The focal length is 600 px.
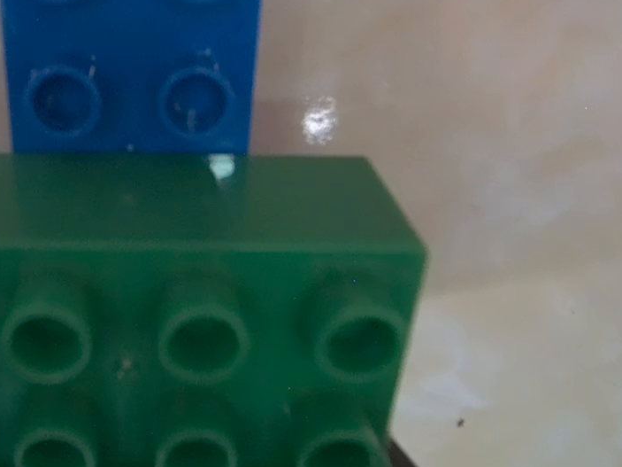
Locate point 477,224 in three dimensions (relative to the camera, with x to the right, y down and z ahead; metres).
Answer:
(0.028, -0.003, 0.121)

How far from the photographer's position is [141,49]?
69 millimetres

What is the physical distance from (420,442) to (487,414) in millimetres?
15

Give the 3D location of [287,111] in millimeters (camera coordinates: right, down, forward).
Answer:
(-4, -19, 100)

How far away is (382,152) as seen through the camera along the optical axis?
10.9 cm

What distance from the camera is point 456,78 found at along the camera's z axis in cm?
10.5

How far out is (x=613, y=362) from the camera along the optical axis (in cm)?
14.8

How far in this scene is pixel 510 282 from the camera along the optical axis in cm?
13.1

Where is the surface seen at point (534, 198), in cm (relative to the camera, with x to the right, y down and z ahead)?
(3.7, -0.7, 12.1)

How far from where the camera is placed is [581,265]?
5.21 inches

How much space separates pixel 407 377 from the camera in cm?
13.8

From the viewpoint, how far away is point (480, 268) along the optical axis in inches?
5.00

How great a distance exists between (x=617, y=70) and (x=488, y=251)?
1.37 inches

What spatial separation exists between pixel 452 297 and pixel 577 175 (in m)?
0.029

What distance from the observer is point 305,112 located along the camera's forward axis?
0.101 meters
